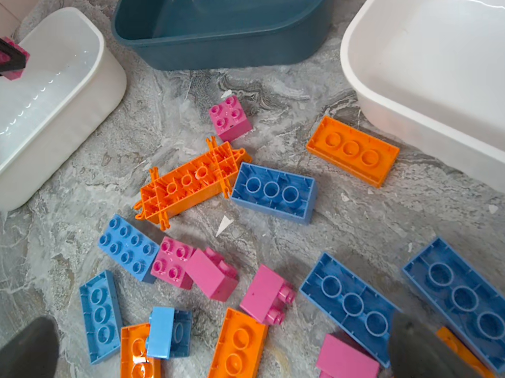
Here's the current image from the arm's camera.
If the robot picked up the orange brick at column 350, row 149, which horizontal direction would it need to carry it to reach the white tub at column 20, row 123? left
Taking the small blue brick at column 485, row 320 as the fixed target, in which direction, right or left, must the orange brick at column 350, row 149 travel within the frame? right
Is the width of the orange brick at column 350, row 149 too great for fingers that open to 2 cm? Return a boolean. true
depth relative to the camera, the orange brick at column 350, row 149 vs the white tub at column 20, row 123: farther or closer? closer
